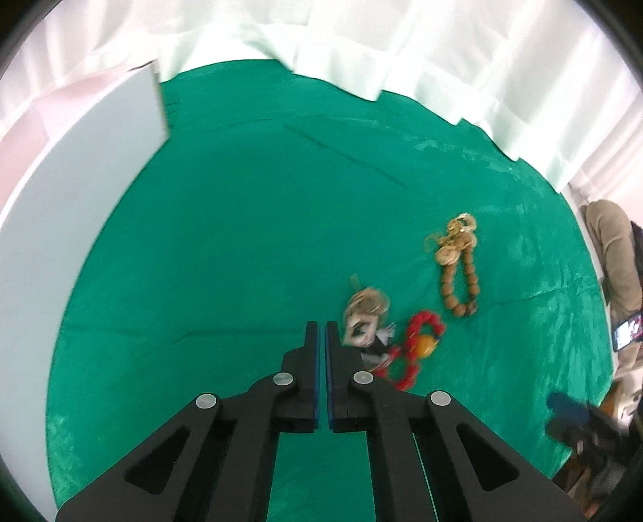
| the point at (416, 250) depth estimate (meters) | 0.207 |
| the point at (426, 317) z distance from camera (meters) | 0.175 |
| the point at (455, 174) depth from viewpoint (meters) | 0.274 |
